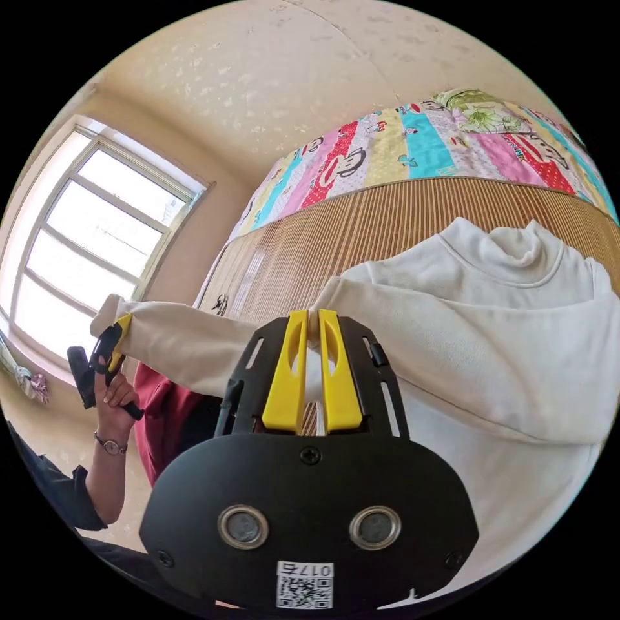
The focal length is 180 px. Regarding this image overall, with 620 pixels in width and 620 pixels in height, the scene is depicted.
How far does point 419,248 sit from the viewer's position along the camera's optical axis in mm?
238

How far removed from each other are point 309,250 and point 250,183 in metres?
1.51

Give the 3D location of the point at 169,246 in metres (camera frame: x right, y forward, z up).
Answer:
(-1.097, 1.071, 0.547)

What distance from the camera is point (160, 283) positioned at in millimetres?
1076

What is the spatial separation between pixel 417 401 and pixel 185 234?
5.447ft

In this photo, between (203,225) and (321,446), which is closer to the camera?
(321,446)

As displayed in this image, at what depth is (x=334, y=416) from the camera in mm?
61

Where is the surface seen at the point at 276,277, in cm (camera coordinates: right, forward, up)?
(-9.8, 48.0, 11.0)

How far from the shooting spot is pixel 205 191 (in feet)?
3.75

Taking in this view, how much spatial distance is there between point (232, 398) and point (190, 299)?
1.52 meters

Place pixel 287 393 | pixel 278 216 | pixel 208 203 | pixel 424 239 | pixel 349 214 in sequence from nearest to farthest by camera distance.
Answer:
1. pixel 287 393
2. pixel 424 239
3. pixel 349 214
4. pixel 278 216
5. pixel 208 203

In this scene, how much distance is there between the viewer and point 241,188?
1.34 metres

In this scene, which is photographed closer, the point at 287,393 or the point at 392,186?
the point at 287,393

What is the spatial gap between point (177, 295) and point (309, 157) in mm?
1315

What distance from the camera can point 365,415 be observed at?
61mm

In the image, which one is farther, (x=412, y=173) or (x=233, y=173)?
(x=233, y=173)

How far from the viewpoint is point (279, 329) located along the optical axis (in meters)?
0.10

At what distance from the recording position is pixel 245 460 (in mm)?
42

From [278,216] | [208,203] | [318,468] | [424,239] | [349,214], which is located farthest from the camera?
[208,203]

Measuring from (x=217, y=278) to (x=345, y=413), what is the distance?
920mm

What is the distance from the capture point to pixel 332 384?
72mm

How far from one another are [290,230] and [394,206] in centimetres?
32.9

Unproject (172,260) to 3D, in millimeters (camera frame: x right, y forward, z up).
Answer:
(-1080, 1108, 439)
